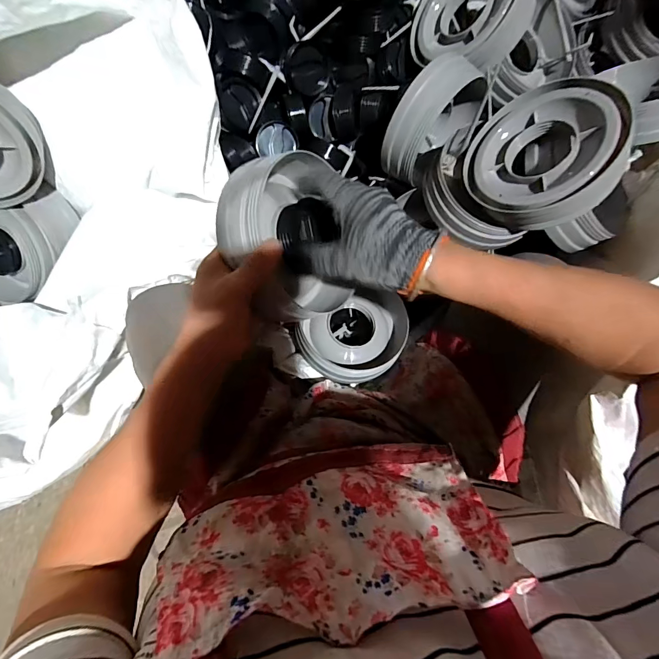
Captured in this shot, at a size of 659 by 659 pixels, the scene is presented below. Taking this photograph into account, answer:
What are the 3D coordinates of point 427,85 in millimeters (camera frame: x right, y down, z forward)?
(118, -292, 457)

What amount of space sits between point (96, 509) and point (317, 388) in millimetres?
279

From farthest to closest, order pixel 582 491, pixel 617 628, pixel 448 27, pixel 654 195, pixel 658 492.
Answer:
pixel 448 27, pixel 654 195, pixel 582 491, pixel 658 492, pixel 617 628

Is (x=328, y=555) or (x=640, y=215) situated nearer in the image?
(x=328, y=555)

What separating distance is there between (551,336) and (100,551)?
37.7 centimetres

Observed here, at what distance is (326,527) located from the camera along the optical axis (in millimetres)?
267

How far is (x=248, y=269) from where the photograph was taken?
0.30 m

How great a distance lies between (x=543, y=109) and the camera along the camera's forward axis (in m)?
0.45

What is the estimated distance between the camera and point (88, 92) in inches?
19.86

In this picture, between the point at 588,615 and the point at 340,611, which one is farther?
the point at 340,611

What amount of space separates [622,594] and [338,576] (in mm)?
147

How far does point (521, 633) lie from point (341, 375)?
0.39 metres

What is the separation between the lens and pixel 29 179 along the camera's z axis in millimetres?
502

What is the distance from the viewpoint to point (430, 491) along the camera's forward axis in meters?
0.27

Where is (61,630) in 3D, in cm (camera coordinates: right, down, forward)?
(-16.4, 18.4, 23.3)

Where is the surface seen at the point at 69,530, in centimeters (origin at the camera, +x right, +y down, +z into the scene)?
(-19.8, 15.3, 29.1)

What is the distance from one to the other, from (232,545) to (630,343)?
0.31m

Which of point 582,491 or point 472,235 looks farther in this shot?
point 472,235

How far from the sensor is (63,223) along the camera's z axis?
568 mm

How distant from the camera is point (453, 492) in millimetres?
270

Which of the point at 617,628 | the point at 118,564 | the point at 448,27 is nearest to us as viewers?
the point at 617,628

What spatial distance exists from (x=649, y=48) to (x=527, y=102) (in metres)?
0.35

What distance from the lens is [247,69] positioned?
57.0cm
